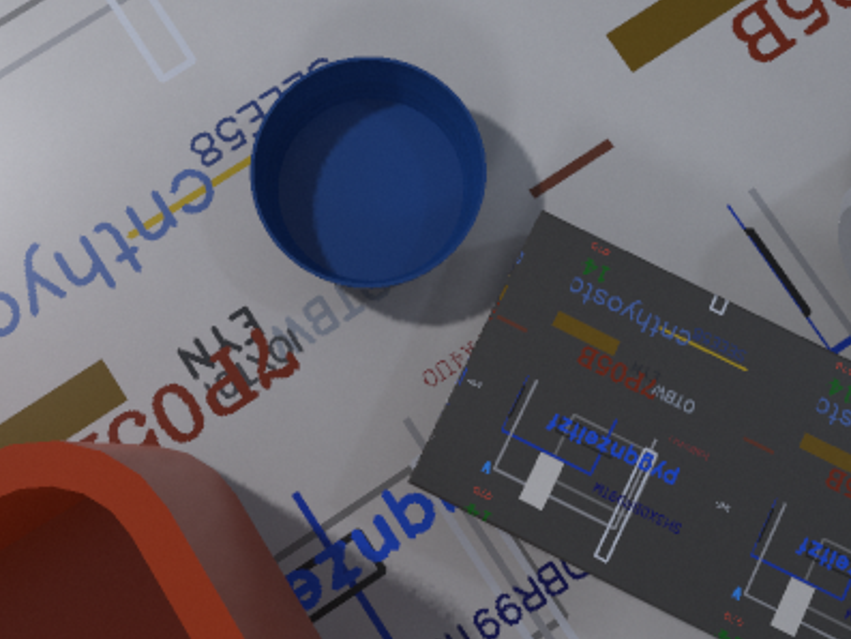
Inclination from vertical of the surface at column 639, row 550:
90°
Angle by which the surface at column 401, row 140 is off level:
0°
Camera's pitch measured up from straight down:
6°
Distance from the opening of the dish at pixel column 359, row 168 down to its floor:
23 mm
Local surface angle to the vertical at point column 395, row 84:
12°
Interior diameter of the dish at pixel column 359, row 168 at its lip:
61 mm
